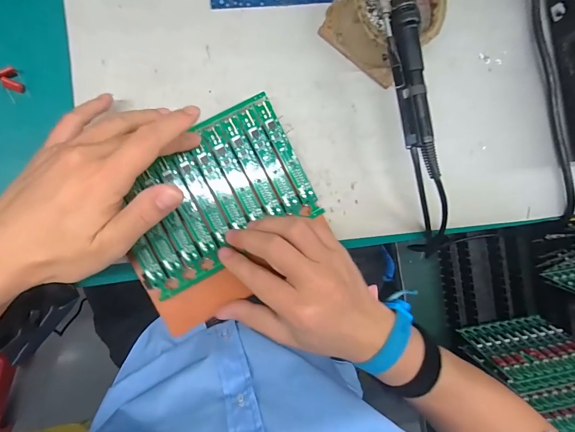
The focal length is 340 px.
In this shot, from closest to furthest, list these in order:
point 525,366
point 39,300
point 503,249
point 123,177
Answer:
point 123,177, point 39,300, point 525,366, point 503,249

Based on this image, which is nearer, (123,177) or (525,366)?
(123,177)

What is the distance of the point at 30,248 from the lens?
0.629 feet

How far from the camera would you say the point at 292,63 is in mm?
324

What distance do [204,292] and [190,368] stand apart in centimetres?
16.0

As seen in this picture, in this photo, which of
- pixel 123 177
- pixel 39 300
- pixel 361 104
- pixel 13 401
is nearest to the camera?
pixel 123 177

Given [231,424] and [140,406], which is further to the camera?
[140,406]

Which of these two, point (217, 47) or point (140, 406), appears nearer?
point (217, 47)

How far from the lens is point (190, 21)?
30.0cm

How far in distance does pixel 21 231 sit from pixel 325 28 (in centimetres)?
30.3

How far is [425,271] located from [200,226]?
1.609 ft

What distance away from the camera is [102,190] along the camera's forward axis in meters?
0.20

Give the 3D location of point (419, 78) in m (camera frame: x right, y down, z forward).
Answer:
(0.105, -0.111, 0.286)

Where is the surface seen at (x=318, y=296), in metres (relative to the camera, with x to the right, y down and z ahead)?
(0.022, 0.061, 0.260)

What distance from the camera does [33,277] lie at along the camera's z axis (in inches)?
7.81

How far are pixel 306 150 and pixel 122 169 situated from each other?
0.17 m

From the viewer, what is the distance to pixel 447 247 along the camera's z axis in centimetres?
64.1

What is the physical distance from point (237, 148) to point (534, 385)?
0.56 m

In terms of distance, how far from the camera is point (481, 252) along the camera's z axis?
683 mm

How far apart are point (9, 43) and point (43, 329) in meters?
0.24

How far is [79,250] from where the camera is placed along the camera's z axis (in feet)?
0.66

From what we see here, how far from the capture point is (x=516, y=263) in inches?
26.00

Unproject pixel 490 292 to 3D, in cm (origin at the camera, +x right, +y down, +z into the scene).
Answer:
(37.4, 14.2, 67.3)
